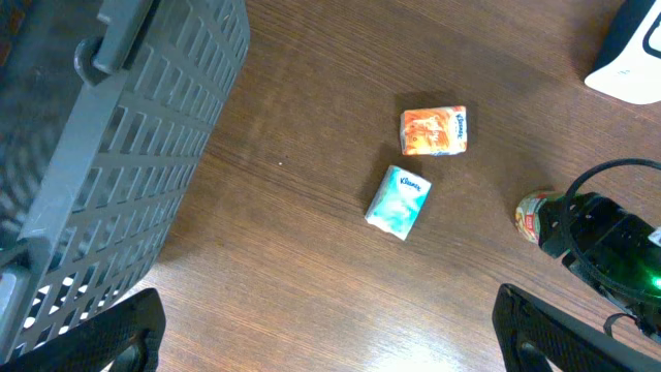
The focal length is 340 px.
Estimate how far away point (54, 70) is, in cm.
39.7
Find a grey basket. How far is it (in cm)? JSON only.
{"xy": [86, 222], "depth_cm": 20.1}
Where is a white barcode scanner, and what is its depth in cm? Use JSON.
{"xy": [625, 76], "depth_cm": 38.2}
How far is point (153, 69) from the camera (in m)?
0.200
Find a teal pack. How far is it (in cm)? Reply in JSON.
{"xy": [398, 202], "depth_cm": 39.3}
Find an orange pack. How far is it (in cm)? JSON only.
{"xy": [435, 127], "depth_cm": 39.5}
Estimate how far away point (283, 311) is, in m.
0.424
